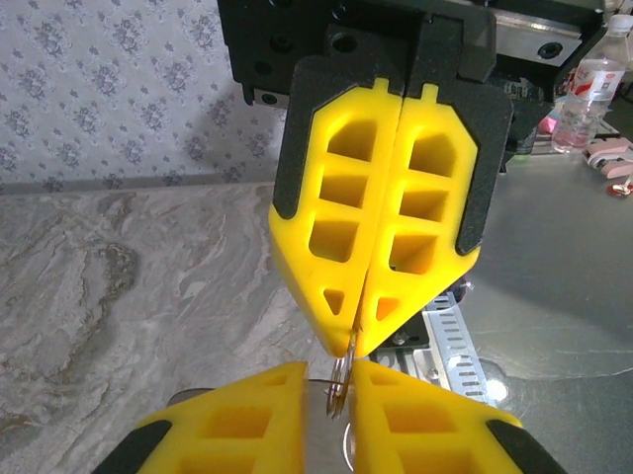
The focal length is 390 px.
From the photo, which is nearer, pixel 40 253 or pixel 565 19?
pixel 565 19

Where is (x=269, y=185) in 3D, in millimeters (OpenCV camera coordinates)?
(-90, -92, 678)

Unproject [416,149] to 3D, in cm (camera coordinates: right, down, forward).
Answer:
(2.4, -2.2, 9.6)

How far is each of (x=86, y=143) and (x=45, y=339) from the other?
1.291 feet

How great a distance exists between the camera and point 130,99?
648mm

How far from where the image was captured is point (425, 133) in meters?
0.091

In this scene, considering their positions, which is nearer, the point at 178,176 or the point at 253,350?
the point at 253,350

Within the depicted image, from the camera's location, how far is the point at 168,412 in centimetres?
6.7

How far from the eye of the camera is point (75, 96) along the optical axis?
0.639 m

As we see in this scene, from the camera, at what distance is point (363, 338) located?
91 millimetres

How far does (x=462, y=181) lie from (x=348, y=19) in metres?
0.049

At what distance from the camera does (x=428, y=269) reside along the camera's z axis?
3.59 inches

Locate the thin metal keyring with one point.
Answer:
(338, 381)

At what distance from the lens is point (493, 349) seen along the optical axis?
432 mm

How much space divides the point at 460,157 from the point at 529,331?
43.3 centimetres

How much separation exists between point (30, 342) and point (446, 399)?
20.97 inches

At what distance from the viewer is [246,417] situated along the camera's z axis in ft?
0.237

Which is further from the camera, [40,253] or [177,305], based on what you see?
[40,253]
